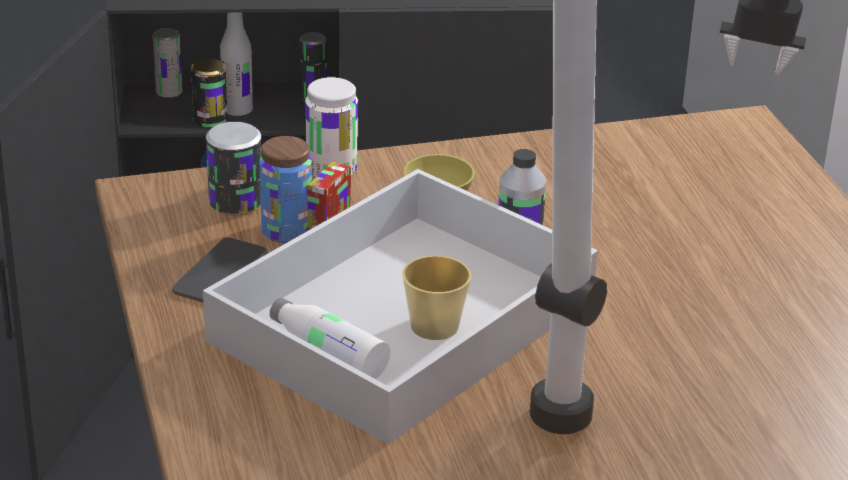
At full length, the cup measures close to 0.11 meters.
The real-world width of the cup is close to 0.07 meters.
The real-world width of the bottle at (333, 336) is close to 0.04 meters.
